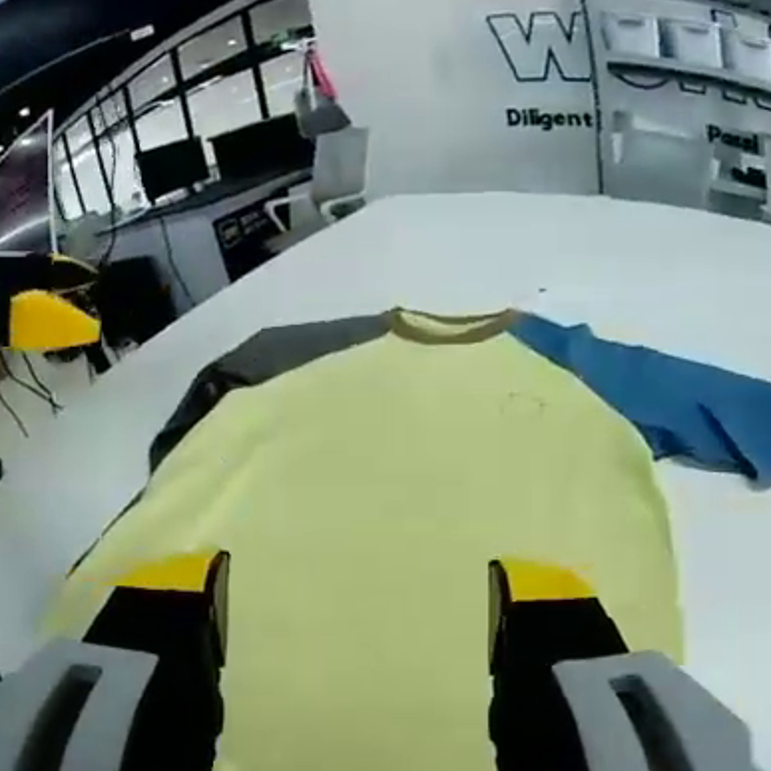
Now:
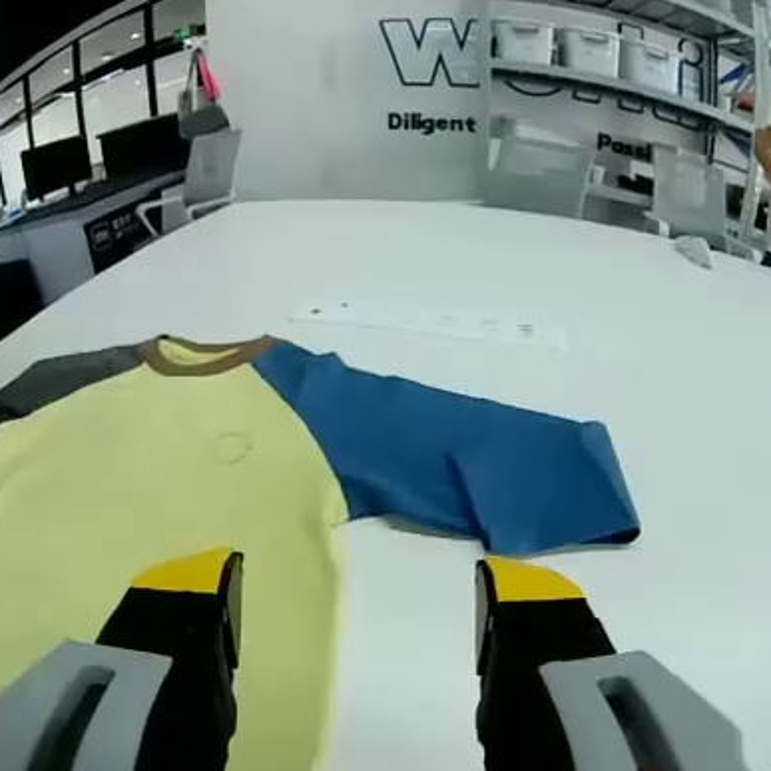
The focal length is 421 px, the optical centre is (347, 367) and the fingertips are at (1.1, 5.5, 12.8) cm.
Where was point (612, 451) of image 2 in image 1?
out of view
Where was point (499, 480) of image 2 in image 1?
[745, 427]
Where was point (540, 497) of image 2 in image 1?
out of view
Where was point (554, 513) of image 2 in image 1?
out of view
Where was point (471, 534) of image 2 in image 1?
[740, 469]
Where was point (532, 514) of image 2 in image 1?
out of view
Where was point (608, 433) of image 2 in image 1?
out of view
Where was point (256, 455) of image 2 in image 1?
[551, 411]
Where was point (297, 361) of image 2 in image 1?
[553, 332]
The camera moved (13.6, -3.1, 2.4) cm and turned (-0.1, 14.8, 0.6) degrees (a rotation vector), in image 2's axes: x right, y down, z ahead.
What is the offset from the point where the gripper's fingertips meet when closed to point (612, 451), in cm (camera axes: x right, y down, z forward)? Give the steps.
Same point in image 1: out of view, so can't triangulate
Depth by eye ≈ 24.9 cm
Right of the camera ≈ 18.5 cm
Down from the camera ≈ 5.8 cm
From the fingertips = (right, down, depth) - fingertips = (18.5, 5.8, 24.9) - (1.1, 5.5, 12.8) = (17.4, 0.3, 12.1) cm
Would the fingertips close on that exact spot? no
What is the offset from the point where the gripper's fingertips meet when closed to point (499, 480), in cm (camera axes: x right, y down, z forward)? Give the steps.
Same point in image 1: (745, 427)
Lens distortion: too large to triangulate
Depth by eye ≈ 24.7 cm
Right of the camera ≈ 9.6 cm
Down from the camera ≈ 7.1 cm
From the fingertips = (right, down, depth) - fingertips = (9.6, 7.1, 24.7) - (1.1, 5.5, 12.8) = (8.5, 1.6, 11.9) cm
Would the fingertips close on that exact spot? no
